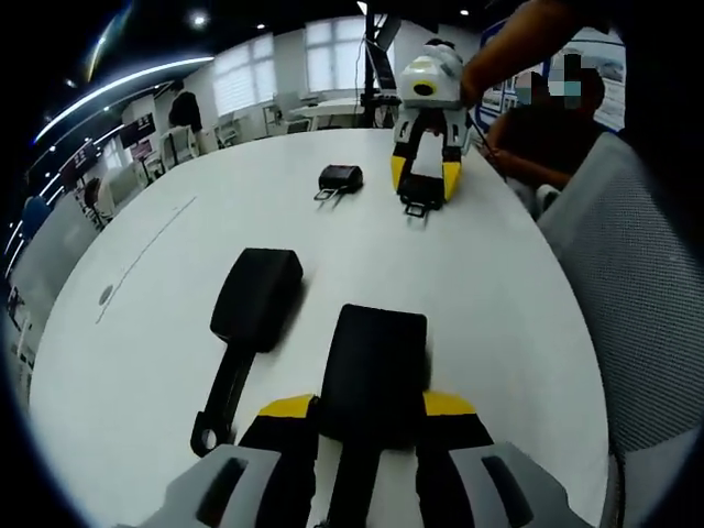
proximity winner the spot at (315, 89) vs the spot at (468, 370) ... The spot at (468, 370).
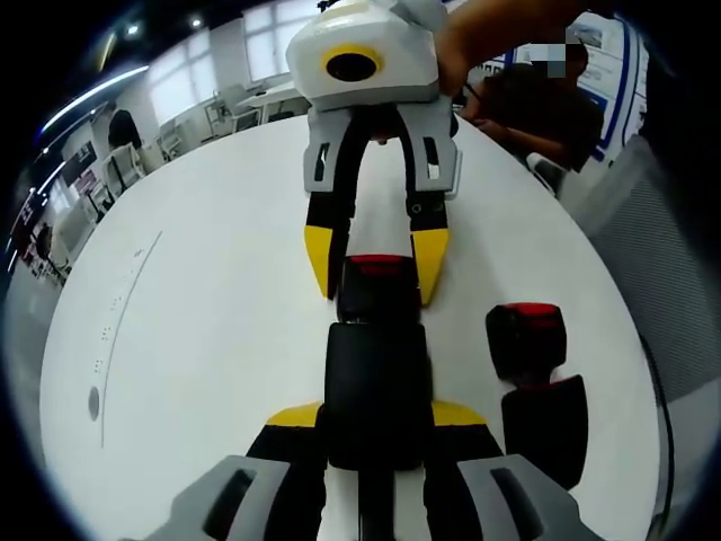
proximity winner the spot at (174, 238) vs the spot at (243, 464) ... The spot at (243, 464).
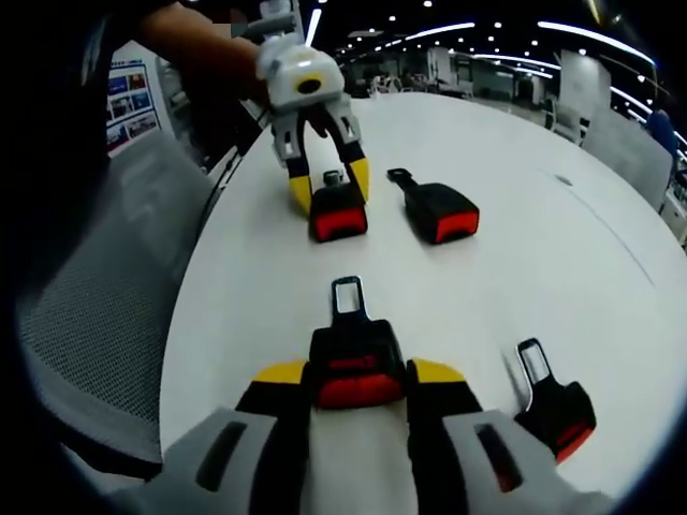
proximity winner the spot at (389, 330) vs the spot at (377, 313) ... The spot at (389, 330).
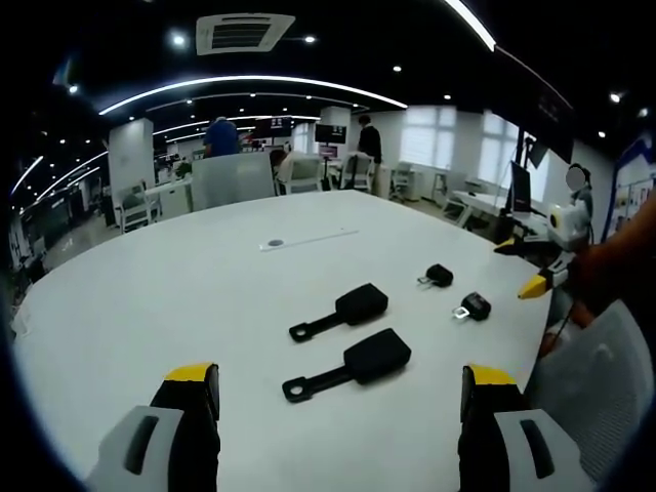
proximity winner the spot at (495, 136) vs the spot at (519, 259) ... The spot at (519, 259).
